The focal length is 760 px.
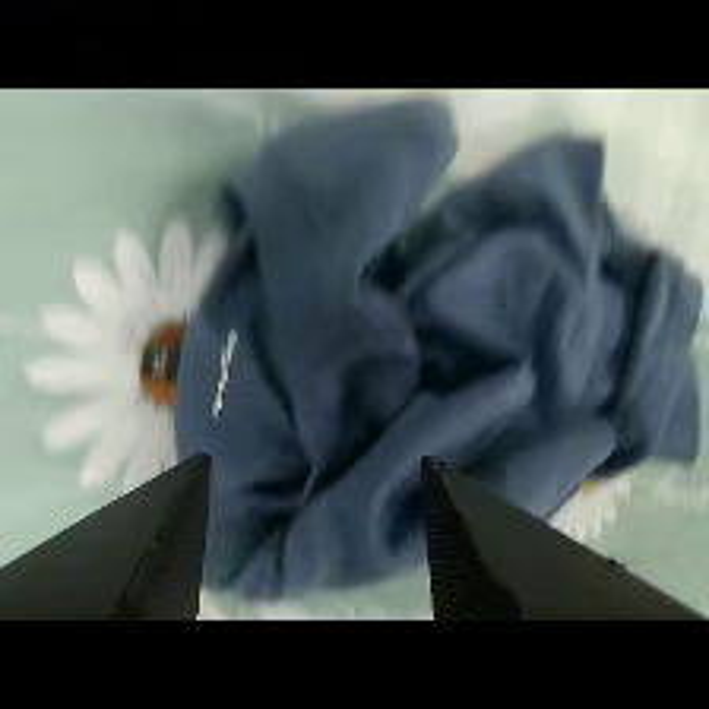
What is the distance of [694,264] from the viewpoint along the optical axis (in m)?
0.530

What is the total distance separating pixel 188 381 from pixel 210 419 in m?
0.020

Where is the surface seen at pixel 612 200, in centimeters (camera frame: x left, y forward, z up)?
(-17.2, 46.4, 10.1)

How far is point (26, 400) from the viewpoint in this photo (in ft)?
0.891

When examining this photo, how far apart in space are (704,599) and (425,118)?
1.674 feet

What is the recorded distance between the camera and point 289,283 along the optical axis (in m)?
0.310

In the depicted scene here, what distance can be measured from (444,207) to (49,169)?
0.621 feet

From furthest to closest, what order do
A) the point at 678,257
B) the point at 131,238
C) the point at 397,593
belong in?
the point at 678,257, the point at 397,593, the point at 131,238

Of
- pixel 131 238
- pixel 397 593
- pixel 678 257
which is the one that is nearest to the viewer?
pixel 131 238

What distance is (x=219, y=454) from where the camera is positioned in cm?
31.8

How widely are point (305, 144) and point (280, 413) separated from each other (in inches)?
4.47

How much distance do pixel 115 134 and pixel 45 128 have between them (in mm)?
25

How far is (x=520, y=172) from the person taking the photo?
0.385 meters

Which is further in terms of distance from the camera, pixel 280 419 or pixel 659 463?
pixel 659 463

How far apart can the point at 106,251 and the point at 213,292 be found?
46 mm

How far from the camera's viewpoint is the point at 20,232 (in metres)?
0.260

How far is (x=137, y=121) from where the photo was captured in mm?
282

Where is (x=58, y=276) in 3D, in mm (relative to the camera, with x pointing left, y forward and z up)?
(97, 270, 32)

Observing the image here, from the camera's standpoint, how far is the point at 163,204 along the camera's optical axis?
291mm

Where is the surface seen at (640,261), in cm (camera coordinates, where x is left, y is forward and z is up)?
(-18.9, 46.3, 6.4)

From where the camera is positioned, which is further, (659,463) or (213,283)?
(659,463)

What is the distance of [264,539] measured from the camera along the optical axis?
0.340 meters

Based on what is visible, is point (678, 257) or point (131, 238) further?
point (678, 257)
